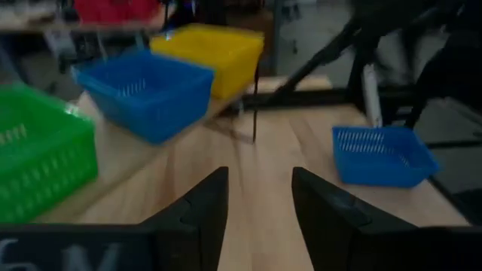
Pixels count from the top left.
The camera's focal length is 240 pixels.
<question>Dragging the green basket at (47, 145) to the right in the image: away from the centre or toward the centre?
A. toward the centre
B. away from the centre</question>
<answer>A</answer>
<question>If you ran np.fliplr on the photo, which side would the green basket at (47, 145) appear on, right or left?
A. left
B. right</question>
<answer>B</answer>
